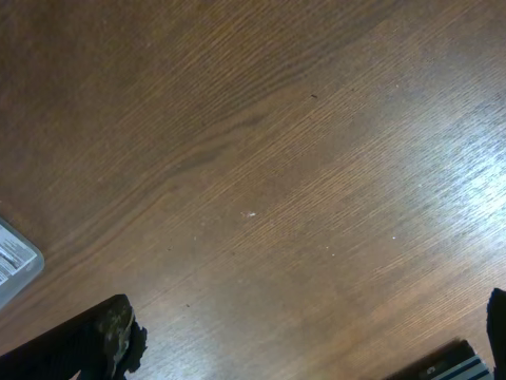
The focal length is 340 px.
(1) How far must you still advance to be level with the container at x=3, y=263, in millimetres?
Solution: 154 mm.
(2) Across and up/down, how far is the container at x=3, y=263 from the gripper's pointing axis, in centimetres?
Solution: Left: 24.2 cm; down: 10.0 cm.
